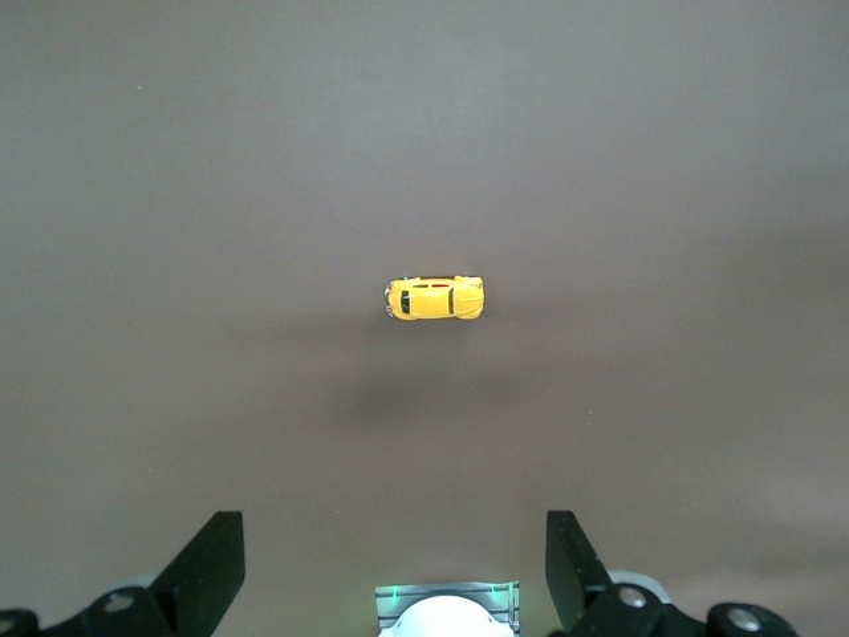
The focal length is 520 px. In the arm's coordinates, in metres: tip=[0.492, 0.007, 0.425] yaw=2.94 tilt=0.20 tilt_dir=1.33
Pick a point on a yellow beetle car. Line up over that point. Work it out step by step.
Yellow beetle car: pixel (414, 297)
Spot straight below the gripper: (421, 268)
Error right in the image ≈ -0.007 m
Error up in the image ≈ -0.026 m
Image right, in the arm's axes = (cos(yaw), sin(yaw)) = (cos(2.94), sin(2.94)) = (-0.980, 0.200)
Image up, in the arm's axes = (-sin(yaw), cos(yaw)) = (-0.200, -0.980)
Move = error right × image right + error up × image up = -0.007 × (-0.980, 0.200) + (-0.026) × (-0.200, -0.980) = (0.012, 0.024) m
Target = tip + move = (0.492, 0.007) + (0.012, 0.024) = (0.504, 0.031) m
Length of the move = √(0.012² + 0.024²) = 0.027 m
Lined up before the move (within 0.02 m)? 0.027 ≥ 0.02, so no
